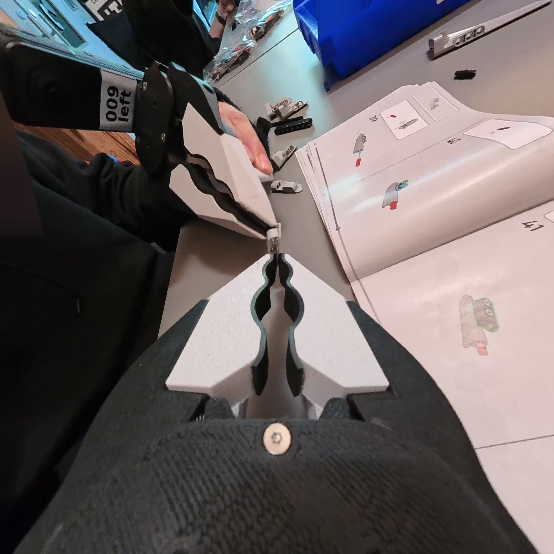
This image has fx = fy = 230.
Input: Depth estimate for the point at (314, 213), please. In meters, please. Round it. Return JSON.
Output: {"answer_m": 0.21}
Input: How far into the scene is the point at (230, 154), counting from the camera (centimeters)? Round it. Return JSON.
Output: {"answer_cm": 15}
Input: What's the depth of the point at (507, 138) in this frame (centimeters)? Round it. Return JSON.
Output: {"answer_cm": 13}
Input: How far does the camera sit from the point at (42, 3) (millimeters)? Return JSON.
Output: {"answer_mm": 2924}
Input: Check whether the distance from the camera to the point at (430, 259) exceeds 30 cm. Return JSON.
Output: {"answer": false}
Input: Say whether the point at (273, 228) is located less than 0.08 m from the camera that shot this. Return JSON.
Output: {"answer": false}
